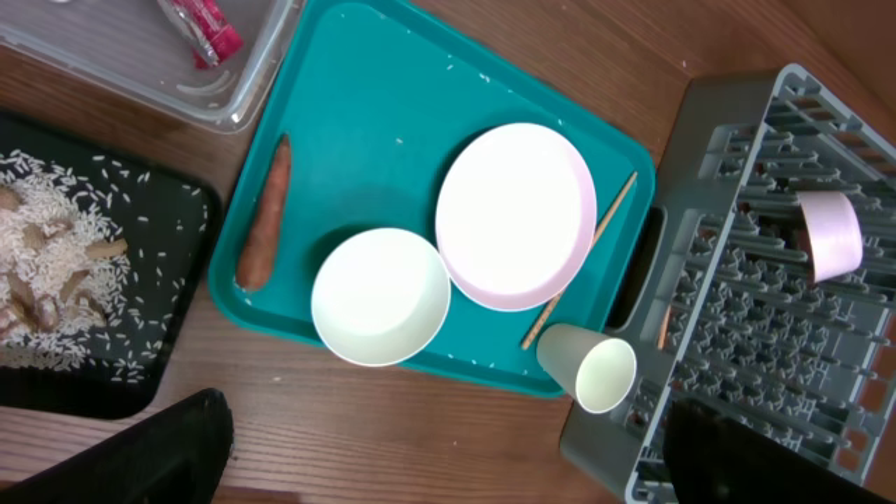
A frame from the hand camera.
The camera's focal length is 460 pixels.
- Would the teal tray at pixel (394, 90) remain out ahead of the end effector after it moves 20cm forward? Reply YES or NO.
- YES.
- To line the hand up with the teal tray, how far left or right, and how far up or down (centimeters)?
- Left 4.9cm / up 2.6cm.
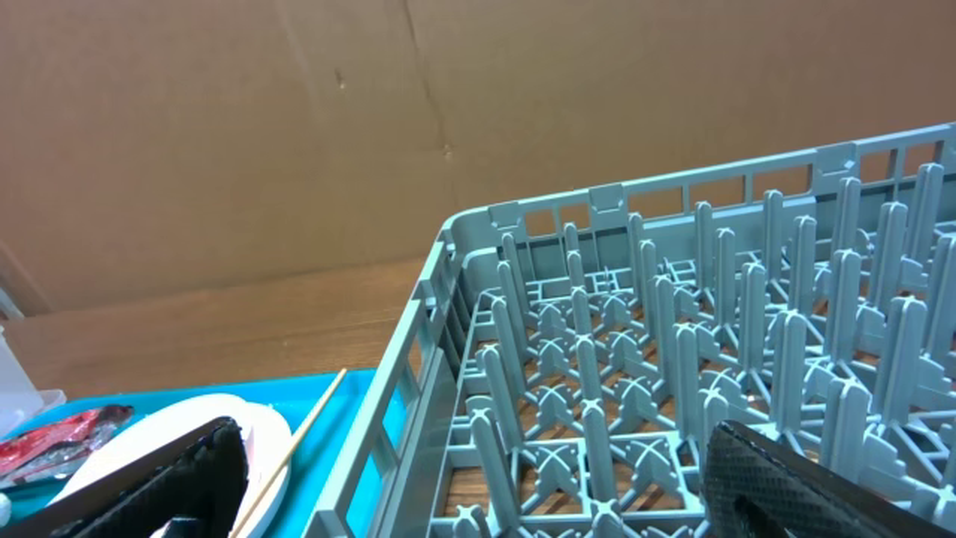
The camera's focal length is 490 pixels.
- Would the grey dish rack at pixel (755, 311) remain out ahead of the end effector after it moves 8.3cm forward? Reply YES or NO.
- YES.
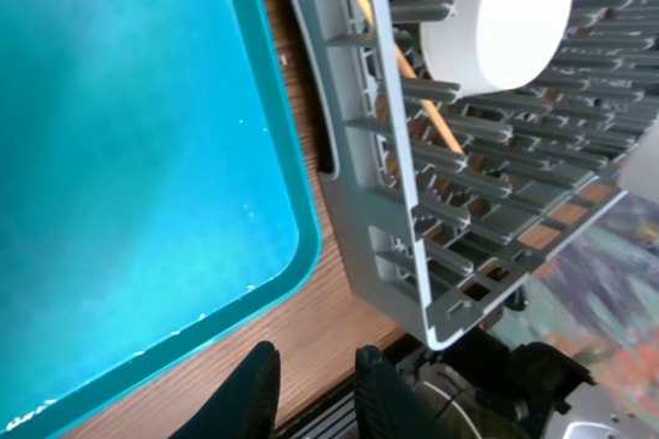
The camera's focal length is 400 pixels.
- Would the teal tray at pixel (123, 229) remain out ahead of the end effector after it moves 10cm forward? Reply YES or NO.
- YES.
